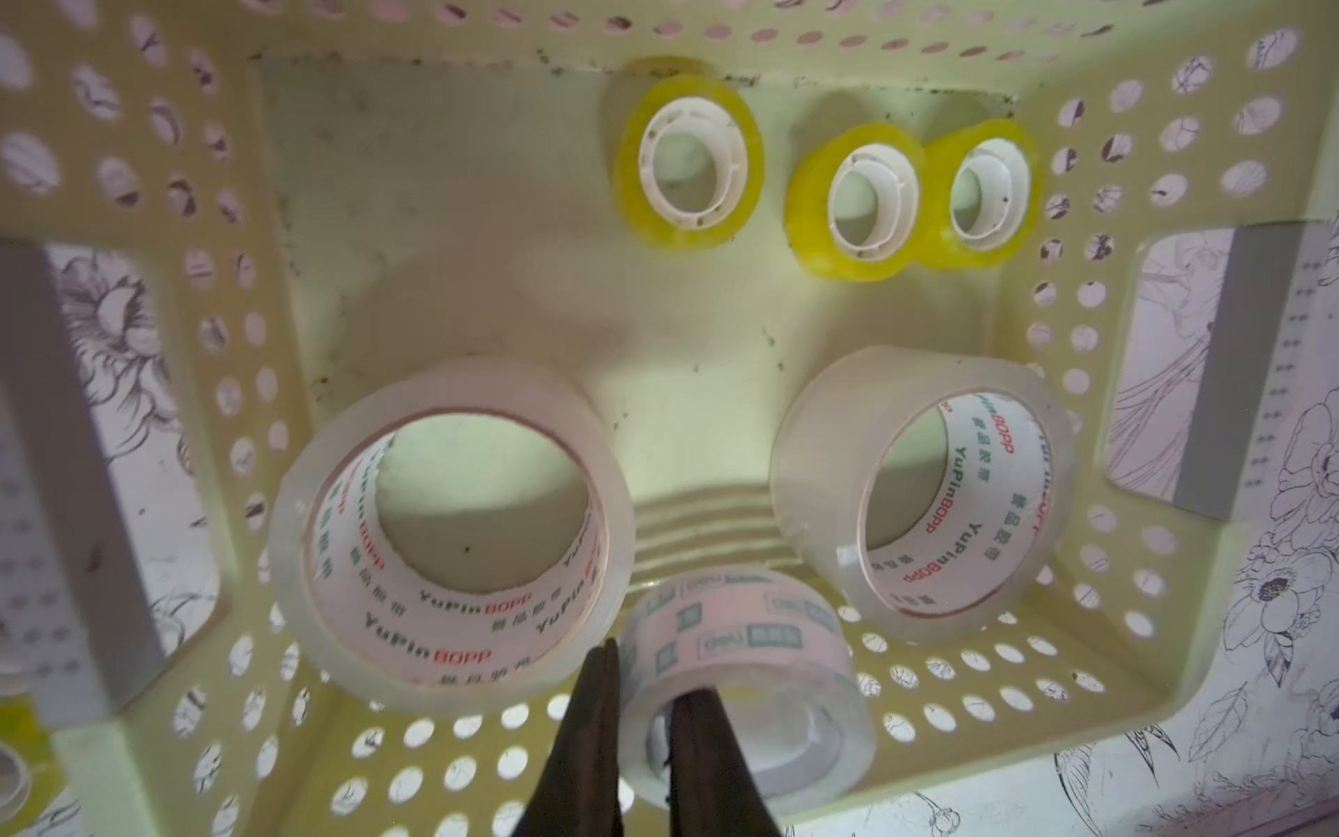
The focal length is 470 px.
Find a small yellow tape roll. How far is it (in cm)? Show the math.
Pixel: (987, 155)
Opposite edges: (926, 187), (1037, 203)
Size in pixels = √((1037 − 926)² + (203 − 187)²) = 112 px
Actual size ≈ 4.3 cm
Depth = focal length × actual size / size in pixels = 470 × 4.3 / 112 = 18.0 cm
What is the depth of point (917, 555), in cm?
20.1
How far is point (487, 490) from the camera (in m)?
0.17
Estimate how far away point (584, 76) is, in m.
0.15
